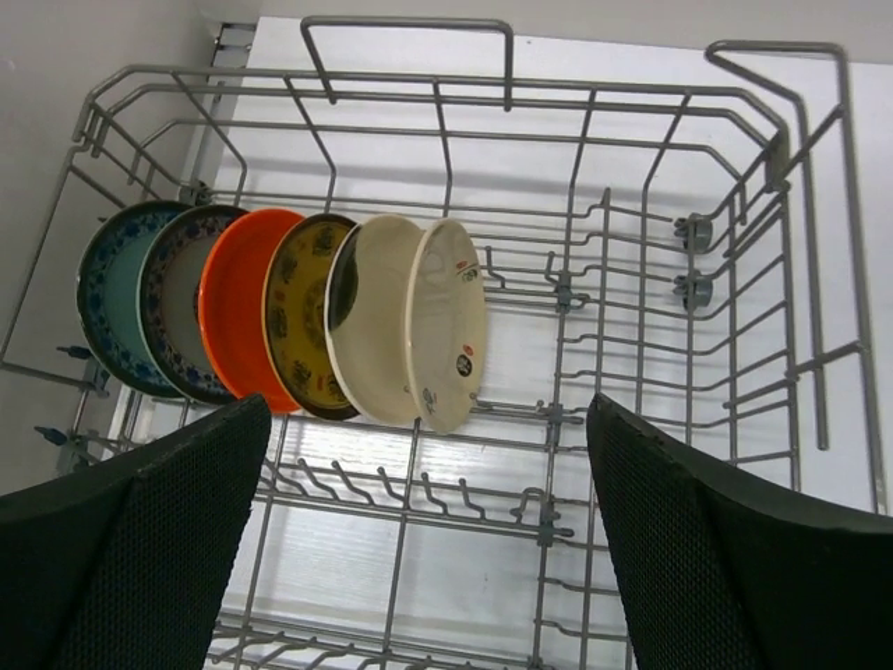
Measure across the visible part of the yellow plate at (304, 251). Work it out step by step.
True size ≈ 13.3 cm
Opposite edges: (308, 218), (310, 412)
Size in pixels = √((310 − 308)² + (412 − 218)²) = 194 px
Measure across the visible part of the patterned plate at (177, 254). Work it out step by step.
True size ≈ 13.0 cm
Opposite edges: (183, 393), (195, 208)
Size in pixels = √((195 − 183)² + (393 − 208)²) = 185 px
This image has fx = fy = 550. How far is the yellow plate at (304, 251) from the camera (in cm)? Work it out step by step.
Depth = focal length × true size ÷ size in pixels = 550 × 13.3 ÷ 194 = 37.7 cm
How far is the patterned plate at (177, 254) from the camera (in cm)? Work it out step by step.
Depth = focal length × true size ÷ size in pixels = 550 × 13.0 ÷ 185 = 38.6 cm
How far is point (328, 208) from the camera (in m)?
0.502
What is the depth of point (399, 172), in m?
0.530
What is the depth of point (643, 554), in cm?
10.2
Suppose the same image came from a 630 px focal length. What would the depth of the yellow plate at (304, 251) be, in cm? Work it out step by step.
Depth = focal length × true size ÷ size in pixels = 630 × 13.3 ÷ 194 = 43.2 cm
